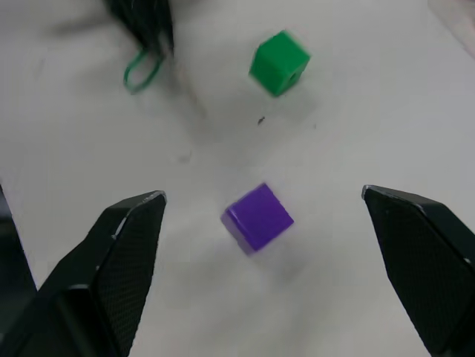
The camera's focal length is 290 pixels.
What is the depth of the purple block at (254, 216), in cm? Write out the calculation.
Real size ≈ 2.8 cm
Endpoints: (240, 198), (272, 240)
Size in pixels = √((272 - 240)² + (240 - 198)²) = 53 px
Distance = focal length × real size / size in pixels = 290 × 2.8 / 53 = 15.3 cm
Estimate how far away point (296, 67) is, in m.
0.20
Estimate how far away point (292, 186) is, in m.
0.19
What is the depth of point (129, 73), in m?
0.21
